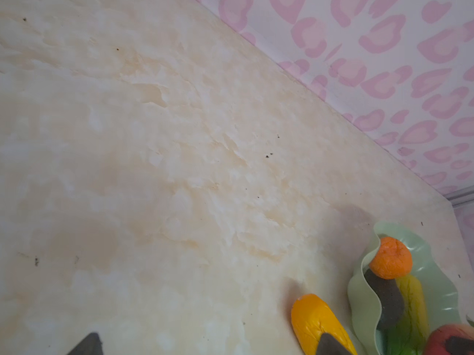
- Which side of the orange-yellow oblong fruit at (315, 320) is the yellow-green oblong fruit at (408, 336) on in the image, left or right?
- Right.
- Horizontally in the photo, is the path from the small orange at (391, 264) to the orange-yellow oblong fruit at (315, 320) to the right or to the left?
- Left.
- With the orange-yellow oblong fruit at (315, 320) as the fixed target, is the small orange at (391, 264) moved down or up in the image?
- Down.
